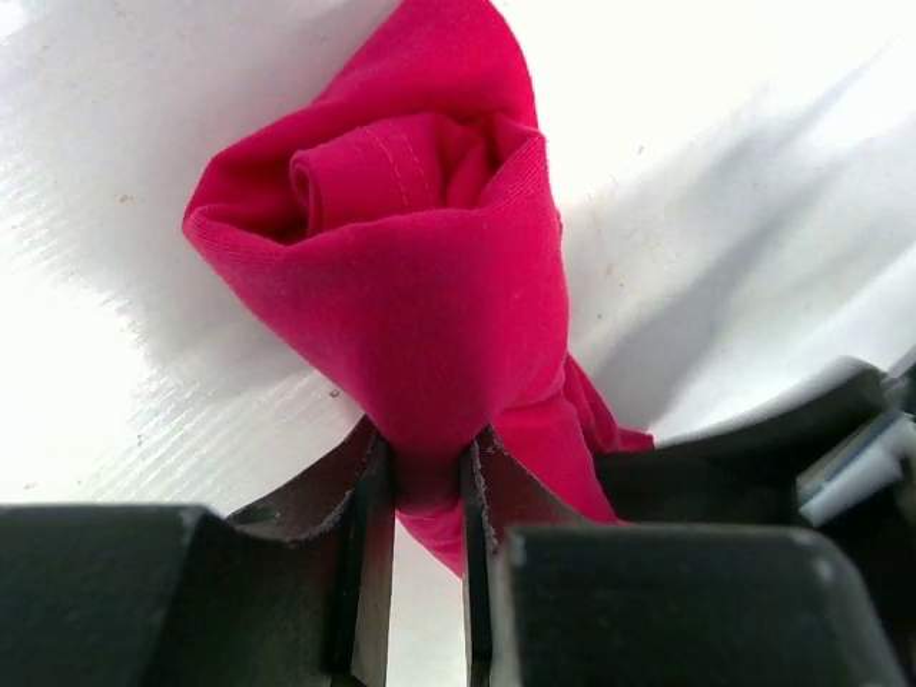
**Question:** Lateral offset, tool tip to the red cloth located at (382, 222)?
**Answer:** Left 0.6 cm.

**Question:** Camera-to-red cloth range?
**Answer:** About 9.4 cm.

